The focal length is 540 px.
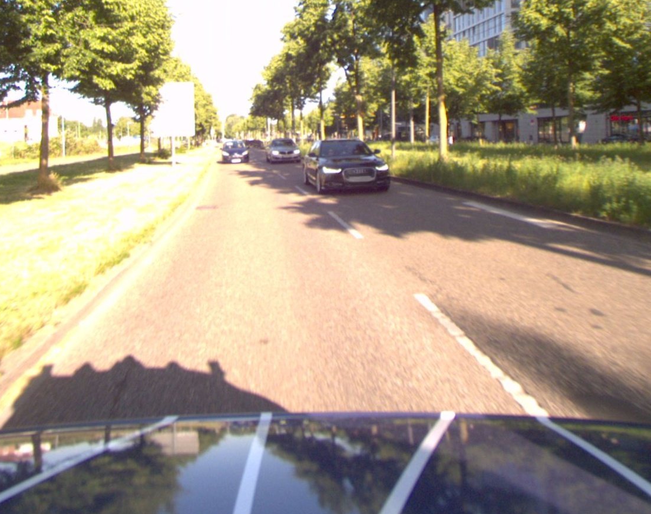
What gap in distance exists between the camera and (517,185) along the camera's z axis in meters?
11.5

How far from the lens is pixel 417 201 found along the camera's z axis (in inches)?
511

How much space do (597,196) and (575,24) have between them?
882 inches

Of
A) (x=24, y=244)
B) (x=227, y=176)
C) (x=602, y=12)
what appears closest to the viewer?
(x=24, y=244)

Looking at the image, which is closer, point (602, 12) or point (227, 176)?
point (227, 176)

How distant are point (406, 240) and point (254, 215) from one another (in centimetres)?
409

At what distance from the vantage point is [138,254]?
745 centimetres

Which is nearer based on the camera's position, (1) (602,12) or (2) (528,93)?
(1) (602,12)

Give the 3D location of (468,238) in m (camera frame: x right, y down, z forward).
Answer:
(2.12, -0.34, 8.63)

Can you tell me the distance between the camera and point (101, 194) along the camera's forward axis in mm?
15146

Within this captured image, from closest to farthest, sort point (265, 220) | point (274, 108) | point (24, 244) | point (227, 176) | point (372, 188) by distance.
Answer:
point (24, 244), point (265, 220), point (372, 188), point (227, 176), point (274, 108)

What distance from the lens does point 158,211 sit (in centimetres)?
1100

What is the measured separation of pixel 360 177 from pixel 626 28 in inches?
715

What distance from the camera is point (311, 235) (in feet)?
30.1

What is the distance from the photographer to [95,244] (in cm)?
805

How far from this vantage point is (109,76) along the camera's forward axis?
15.4 meters

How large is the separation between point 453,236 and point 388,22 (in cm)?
963

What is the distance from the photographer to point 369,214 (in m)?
11.3

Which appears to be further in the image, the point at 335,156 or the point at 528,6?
the point at 528,6

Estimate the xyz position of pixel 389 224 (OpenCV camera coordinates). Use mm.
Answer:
(1105, -645, 10024)

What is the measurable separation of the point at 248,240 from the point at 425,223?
3.23 metres

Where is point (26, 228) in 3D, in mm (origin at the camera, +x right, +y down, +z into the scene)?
(-5636, -504, 9586)

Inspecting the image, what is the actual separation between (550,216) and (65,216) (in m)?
9.46
